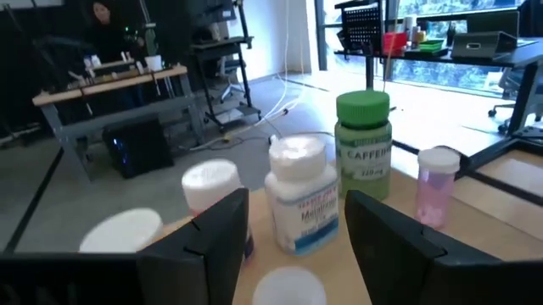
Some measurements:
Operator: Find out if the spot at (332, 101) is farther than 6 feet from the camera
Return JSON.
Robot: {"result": true}
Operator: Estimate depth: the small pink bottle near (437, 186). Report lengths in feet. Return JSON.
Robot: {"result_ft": 0.7}
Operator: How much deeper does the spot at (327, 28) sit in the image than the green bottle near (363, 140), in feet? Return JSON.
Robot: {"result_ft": 11.3}
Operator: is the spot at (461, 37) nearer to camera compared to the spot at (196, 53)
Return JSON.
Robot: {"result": true}
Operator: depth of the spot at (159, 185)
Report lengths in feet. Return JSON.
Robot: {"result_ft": 6.9}
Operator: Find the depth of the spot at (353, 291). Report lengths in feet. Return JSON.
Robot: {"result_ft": 0.6}
